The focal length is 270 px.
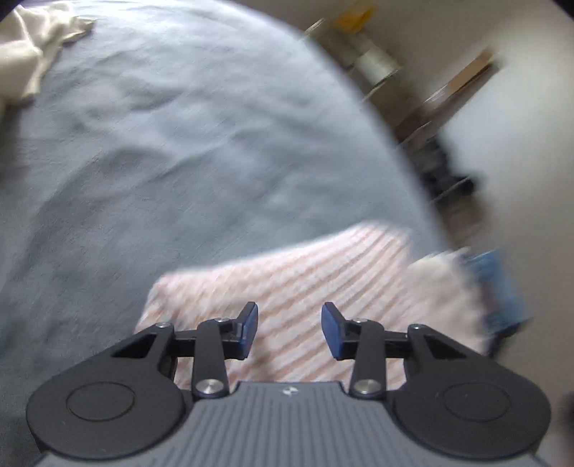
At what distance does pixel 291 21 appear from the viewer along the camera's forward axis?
1.384 metres

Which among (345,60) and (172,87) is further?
(345,60)

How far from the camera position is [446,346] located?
0.078 metres

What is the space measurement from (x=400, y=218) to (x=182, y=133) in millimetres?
371

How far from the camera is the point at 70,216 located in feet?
0.478

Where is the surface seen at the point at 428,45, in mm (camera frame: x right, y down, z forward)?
(1038, -1491, 1351)

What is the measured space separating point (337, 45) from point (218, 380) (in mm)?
1979

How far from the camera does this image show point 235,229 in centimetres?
23.0

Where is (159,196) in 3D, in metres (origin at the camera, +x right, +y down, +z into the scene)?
(-0.107, -0.041, 0.200)

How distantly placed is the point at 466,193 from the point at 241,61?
4.496ft

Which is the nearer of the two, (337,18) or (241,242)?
(241,242)

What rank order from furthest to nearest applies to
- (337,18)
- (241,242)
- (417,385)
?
(337,18) > (241,242) > (417,385)

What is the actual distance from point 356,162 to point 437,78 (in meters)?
1.649

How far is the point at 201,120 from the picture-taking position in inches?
10.73

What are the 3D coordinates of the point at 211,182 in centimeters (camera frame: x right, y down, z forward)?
(-7.2, -6.0, 24.0)

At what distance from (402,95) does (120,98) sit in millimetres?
1660

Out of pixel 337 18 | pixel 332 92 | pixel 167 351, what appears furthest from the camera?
pixel 337 18

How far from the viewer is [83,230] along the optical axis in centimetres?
14.9

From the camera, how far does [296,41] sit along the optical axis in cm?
78.6

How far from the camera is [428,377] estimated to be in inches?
2.34

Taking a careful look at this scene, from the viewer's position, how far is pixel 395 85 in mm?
1278
